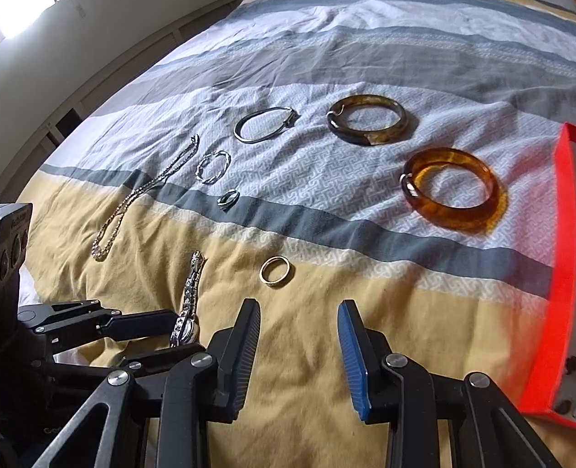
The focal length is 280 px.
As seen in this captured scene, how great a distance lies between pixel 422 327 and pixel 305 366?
6.6 centimetres

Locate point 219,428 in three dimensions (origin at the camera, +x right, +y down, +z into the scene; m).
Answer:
(-0.038, 0.103, 0.120)

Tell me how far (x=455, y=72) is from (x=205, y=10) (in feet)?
6.165

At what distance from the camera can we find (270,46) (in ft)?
1.492

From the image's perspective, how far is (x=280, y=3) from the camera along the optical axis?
0.846 metres

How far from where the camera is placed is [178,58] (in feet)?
2.248

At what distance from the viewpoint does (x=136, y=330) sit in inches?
6.60

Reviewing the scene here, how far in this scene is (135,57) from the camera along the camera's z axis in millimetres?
1153

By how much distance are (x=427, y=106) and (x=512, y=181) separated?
11.4cm

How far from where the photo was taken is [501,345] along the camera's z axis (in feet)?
0.351

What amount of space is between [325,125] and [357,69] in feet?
0.414

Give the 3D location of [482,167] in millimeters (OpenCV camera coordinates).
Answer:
(146, -51, 172)

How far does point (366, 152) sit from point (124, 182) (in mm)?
279

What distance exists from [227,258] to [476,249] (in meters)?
0.165

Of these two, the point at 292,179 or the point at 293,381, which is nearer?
the point at 293,381

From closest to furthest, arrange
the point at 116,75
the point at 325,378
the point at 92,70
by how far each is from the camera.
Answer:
the point at 325,378, the point at 92,70, the point at 116,75

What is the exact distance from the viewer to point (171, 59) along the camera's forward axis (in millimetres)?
708

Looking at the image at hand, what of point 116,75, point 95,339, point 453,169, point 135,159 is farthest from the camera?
point 116,75

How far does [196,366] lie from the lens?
0.073 metres

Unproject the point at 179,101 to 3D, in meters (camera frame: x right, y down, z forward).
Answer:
(-0.182, -0.219, 0.405)

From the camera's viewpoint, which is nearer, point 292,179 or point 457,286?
point 457,286

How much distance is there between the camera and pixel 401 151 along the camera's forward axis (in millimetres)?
205

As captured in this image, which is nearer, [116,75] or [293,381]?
[293,381]
